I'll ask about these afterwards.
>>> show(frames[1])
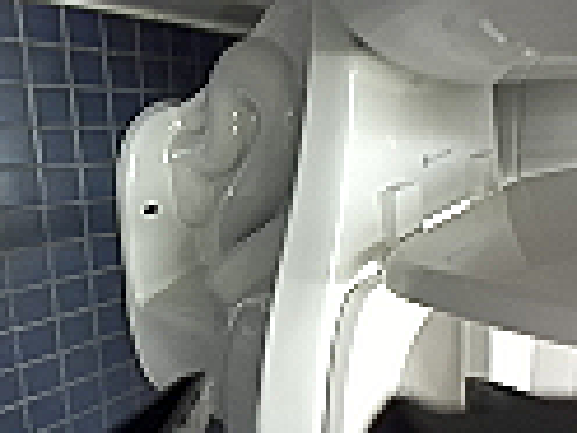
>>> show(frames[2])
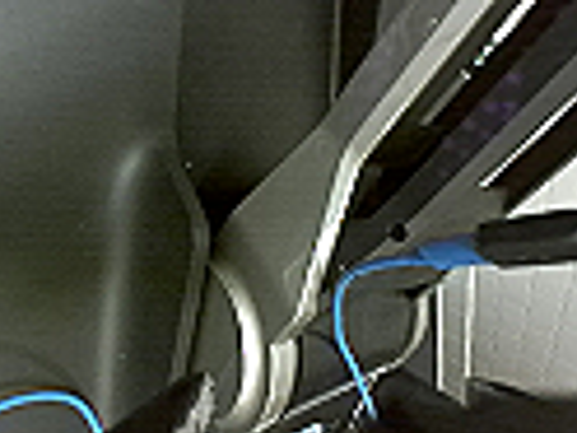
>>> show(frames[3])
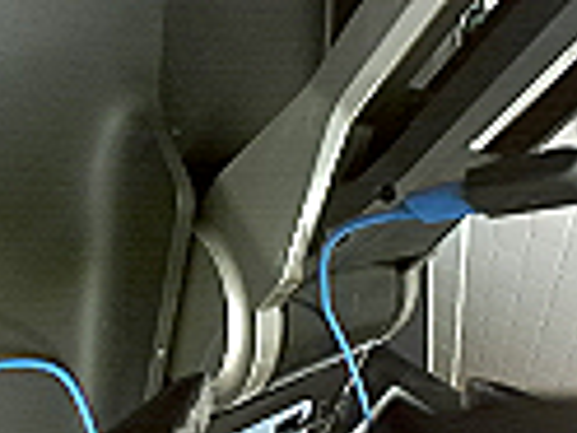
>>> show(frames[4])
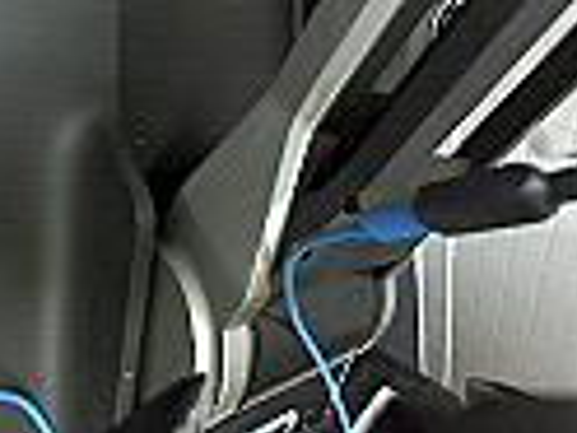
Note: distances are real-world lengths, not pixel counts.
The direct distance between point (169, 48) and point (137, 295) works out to 17.3 centimeters.
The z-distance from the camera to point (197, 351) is 20.4 centimeters.
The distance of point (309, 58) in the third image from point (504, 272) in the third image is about 109.3 centimeters.
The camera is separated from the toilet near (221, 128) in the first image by 53.5 centimeters.
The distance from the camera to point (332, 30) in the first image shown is 28.7 centimeters.
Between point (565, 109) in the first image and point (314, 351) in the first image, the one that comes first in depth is point (314, 351) in the first image.
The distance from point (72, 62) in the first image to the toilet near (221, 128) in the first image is 23.2 centimeters.
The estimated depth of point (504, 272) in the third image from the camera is 124.1 centimeters.
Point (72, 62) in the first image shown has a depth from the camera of 55.5 centimeters.
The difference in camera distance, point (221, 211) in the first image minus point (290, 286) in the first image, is 26.0 centimeters.
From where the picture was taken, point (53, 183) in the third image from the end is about 20.7 centimeters away.
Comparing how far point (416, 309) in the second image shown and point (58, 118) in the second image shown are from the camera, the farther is point (416, 309) in the second image shown.
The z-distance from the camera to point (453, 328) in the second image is 151.5 centimeters.
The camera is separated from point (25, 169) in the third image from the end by 19.7 centimeters.
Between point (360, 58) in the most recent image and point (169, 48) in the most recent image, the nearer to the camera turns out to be point (360, 58) in the most recent image.
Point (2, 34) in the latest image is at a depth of 18.6 centimeters.
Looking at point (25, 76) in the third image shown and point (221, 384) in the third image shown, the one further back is point (221, 384) in the third image shown.
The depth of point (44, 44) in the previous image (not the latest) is 19.6 centimeters.
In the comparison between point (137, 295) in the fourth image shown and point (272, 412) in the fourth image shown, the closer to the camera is point (137, 295) in the fourth image shown.
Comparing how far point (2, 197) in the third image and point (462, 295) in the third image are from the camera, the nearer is point (2, 197) in the third image.
